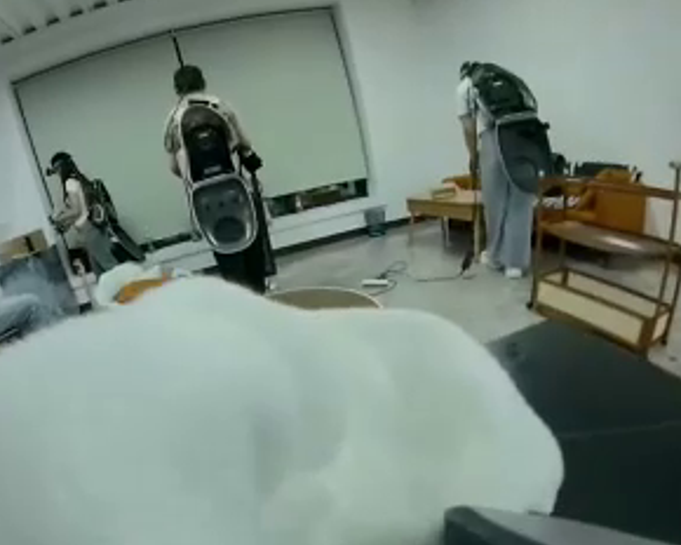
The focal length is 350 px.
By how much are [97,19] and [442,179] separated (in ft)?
13.15

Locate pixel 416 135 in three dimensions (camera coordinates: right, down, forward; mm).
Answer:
(920, -1568, 4271)

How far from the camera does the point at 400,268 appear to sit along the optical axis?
296.5 centimetres

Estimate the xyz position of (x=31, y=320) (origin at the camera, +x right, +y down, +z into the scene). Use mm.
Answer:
(-1928, 254, 1677)

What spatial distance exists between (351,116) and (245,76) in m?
1.24

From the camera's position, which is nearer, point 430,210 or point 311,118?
point 430,210

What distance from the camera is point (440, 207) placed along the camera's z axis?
3.17m

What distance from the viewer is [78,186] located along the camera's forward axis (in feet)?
8.17

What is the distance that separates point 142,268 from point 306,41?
301.4 centimetres

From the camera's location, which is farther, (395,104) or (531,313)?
(395,104)

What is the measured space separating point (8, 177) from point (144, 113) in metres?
1.56

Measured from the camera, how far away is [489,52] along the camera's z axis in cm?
366.0

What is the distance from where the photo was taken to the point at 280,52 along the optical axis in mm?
3623

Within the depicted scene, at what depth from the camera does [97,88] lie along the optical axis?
2900 mm

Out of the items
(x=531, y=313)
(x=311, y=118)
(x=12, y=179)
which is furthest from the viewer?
(x=311, y=118)

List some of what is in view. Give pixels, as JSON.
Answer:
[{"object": "towel", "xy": [221, 445]}]

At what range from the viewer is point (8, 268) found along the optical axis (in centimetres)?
224.5

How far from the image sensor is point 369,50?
385.1cm
